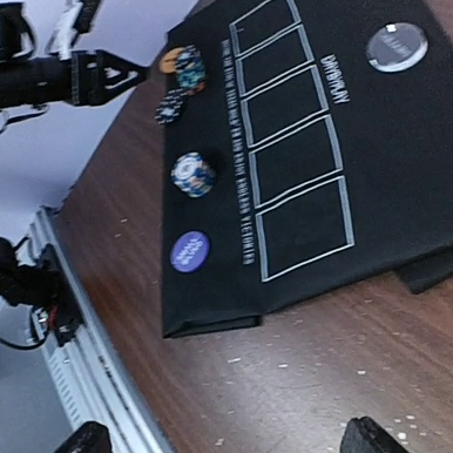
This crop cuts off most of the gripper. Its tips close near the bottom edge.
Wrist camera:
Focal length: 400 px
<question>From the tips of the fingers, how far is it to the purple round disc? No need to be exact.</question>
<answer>Looks like 13 in.</answer>
